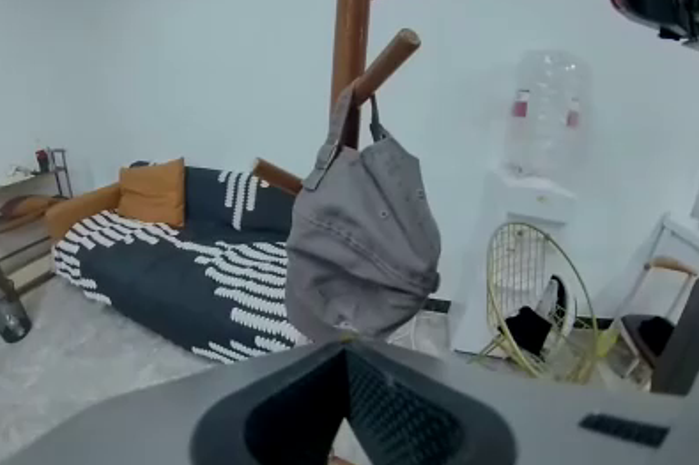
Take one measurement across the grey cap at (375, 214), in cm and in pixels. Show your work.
Physical span ≈ 11.2 cm
Opposite edges: (292, 214), (430, 214)
Span in pixels = 430 − 292 = 138 px
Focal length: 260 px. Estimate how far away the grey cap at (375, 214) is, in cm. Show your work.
Depth = focal length × physical span ÷ span in pixels = 260 × 11.2 ÷ 138 = 21.1 cm
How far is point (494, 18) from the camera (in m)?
0.854
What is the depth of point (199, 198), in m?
1.402
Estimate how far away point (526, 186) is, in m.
0.830
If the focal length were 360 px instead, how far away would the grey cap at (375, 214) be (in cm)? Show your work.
Depth = focal length × physical span ÷ span in pixels = 360 × 11.2 ÷ 138 = 29.2 cm
